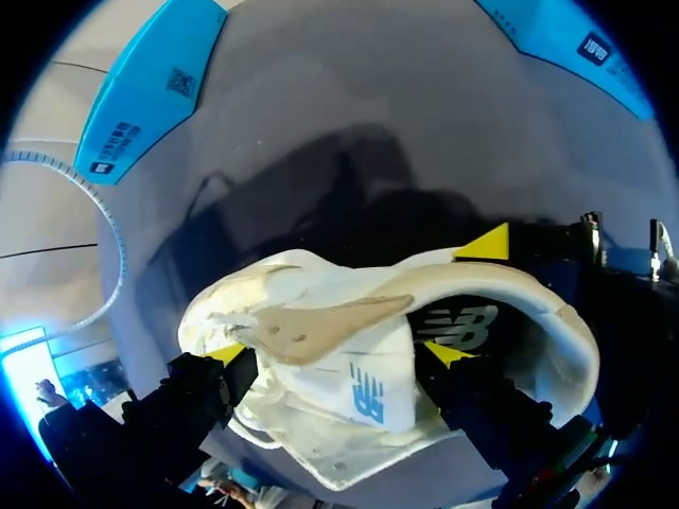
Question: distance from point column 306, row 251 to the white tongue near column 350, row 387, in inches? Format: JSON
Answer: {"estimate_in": 4.4}

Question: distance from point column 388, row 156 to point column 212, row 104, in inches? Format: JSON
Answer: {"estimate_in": 9.1}

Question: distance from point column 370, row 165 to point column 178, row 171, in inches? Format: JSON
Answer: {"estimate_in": 9.6}

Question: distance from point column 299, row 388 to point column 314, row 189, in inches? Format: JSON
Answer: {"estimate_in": 5.6}

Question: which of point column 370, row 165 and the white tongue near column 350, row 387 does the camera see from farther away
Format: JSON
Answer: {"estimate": "point column 370, row 165"}

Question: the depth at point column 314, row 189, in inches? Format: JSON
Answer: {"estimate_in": 6.8}

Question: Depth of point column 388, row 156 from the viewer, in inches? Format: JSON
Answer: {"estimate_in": 6.0}

